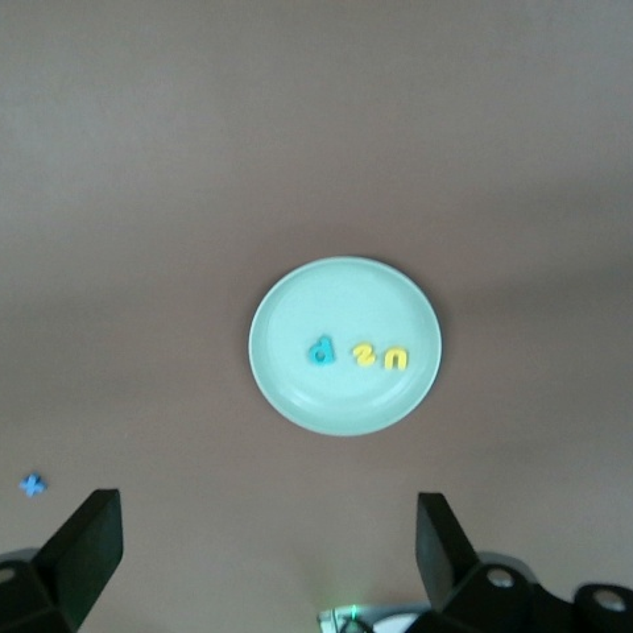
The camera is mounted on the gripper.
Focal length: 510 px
### gripper to the green plate at <344, 297>: go left or go right?
Right.

### With 660 mm more along my pointing direction, would I still be short of the green plate at <344, 297>?
No.

### Find how much the green plate at <344, 297> is above or below the end effector axis, per the wrist camera. A rough figure will do.
39 mm up.

